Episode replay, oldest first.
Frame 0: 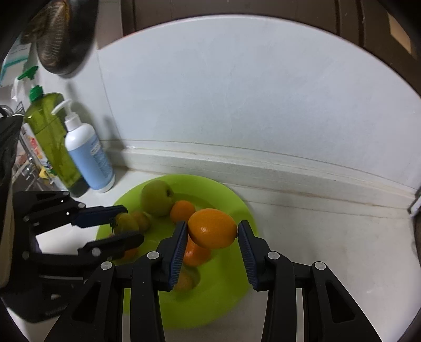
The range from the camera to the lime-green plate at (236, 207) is 21.3 cm.
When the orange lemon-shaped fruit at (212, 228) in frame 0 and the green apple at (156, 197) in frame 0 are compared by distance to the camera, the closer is the orange lemon-shaped fruit.
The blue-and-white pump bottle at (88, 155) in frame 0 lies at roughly 20.3 cm from the camera.
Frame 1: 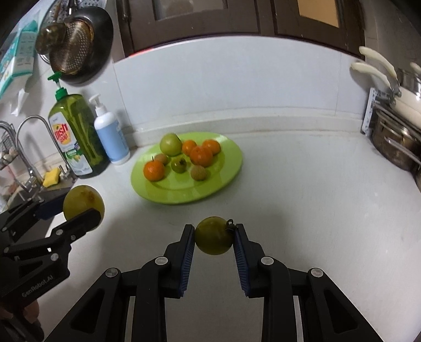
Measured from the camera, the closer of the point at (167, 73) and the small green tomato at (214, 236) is the small green tomato at (214, 236).
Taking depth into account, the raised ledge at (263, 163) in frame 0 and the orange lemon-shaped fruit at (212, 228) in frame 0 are 15.5 cm apart.
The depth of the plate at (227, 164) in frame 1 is 30.5 cm.
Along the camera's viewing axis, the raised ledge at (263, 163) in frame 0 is 23.3 cm out.
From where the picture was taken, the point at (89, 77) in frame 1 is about 30.7 cm away.
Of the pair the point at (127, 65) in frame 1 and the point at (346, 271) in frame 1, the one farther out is the point at (127, 65) in frame 1.
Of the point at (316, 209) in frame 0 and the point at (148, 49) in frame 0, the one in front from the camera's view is the point at (148, 49) in frame 0.
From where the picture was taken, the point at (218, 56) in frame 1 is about 31.9 cm away.
